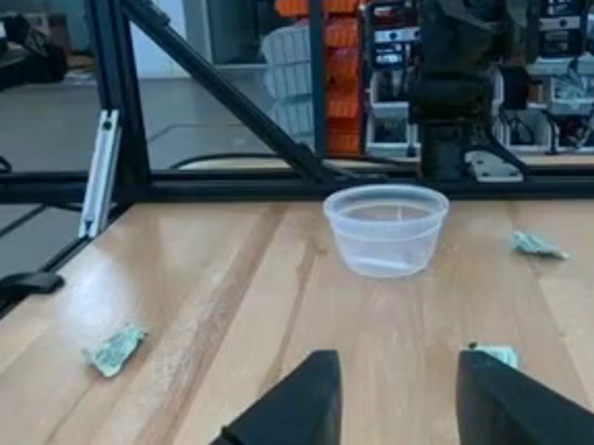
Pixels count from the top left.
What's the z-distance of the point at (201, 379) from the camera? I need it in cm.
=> 42.6 cm
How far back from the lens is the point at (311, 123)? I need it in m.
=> 2.819 m
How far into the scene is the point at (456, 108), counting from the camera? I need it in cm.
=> 69.3 cm
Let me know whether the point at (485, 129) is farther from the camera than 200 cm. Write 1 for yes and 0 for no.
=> 0
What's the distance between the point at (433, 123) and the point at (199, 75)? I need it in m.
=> 0.257 m
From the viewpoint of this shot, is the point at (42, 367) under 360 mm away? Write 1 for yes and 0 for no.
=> 0
